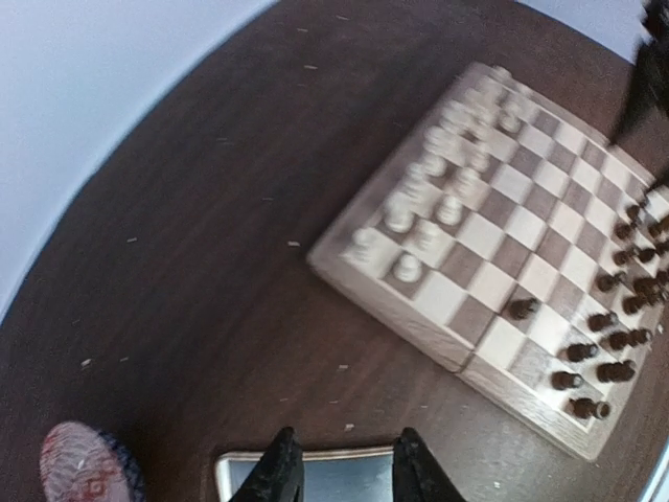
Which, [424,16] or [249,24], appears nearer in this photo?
[424,16]

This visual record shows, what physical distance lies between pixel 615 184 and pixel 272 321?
1.136 feet

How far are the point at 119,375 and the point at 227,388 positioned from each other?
11.9 cm

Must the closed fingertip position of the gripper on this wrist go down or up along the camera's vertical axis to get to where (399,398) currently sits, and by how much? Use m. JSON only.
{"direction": "down", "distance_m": 0.054}

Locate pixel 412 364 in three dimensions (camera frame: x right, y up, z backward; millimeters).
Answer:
(54, -81, -264)

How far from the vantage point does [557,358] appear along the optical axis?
0.228 m

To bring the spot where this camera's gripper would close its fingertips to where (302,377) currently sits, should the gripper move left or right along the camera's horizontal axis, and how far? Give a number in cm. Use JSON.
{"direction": "left", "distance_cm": 3.4}

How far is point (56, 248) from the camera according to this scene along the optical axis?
1.099 ft

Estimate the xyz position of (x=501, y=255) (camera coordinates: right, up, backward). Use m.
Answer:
(0.123, 0.004, -0.257)

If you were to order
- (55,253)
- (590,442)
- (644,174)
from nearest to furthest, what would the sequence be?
(590,442), (644,174), (55,253)

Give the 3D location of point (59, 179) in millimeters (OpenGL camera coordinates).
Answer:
(-365, 104, -342)

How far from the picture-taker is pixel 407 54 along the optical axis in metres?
0.369

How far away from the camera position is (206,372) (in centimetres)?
27.6

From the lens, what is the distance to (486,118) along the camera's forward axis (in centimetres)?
27.0

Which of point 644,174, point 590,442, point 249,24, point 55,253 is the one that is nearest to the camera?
point 590,442

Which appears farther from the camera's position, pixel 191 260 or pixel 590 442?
pixel 191 260

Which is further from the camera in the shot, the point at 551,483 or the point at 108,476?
the point at 108,476

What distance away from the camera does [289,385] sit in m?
0.267

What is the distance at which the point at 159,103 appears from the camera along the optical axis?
1.270 feet

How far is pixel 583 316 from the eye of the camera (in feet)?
0.772

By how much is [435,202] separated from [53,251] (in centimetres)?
43.8

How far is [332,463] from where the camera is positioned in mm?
242

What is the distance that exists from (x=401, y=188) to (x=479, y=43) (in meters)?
0.267

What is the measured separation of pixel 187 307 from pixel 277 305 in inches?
3.40

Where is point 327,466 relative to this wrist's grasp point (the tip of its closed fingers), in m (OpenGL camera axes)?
(-0.014, -0.107, -0.148)

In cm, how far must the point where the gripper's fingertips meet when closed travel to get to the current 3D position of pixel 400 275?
17.6

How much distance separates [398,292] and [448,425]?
0.113 metres
